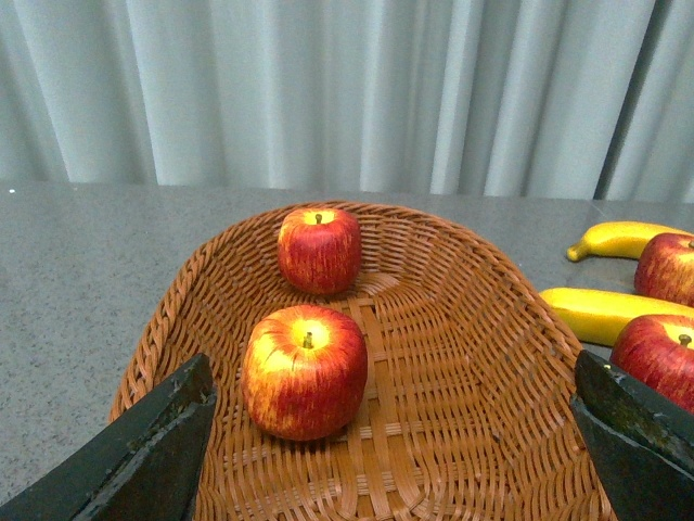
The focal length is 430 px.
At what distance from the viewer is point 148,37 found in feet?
1.757

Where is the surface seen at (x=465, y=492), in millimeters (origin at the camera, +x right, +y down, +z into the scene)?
(60, 113, 216)

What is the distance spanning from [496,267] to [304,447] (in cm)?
17.5

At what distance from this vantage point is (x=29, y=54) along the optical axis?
1.845 ft

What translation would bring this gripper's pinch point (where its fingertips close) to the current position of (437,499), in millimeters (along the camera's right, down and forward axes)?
(36, 94, 112)

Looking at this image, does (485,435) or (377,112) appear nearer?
(485,435)

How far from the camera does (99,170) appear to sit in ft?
2.089

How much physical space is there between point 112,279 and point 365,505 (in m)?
0.322

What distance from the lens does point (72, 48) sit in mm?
553

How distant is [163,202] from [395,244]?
0.354 m

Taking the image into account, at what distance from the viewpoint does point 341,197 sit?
2.057ft

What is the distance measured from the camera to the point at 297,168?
63.2cm

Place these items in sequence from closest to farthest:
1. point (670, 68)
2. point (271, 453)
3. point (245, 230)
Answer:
1. point (271, 453)
2. point (245, 230)
3. point (670, 68)

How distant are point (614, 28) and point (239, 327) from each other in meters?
0.562

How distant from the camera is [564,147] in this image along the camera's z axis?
0.611 m

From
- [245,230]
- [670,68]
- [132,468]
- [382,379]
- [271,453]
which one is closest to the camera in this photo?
[132,468]

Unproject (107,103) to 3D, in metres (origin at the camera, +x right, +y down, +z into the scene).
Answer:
(-0.335, -0.229, 0.602)

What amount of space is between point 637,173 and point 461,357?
0.503 metres

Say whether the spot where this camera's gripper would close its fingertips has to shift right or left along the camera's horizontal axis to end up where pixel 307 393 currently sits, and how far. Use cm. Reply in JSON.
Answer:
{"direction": "left", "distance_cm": 2.8}

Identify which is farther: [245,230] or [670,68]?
[670,68]

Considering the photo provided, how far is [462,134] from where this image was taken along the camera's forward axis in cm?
59.5

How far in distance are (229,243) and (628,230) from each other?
0.415 metres

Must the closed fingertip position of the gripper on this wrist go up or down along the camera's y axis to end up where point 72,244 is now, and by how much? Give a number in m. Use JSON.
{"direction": "up", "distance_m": 0.045}

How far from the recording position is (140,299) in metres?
0.383

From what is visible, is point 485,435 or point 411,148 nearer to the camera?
point 485,435

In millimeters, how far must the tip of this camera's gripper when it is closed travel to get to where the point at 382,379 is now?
188

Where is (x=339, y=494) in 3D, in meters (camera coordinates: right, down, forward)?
(-0.003, 0.114, 0.215)
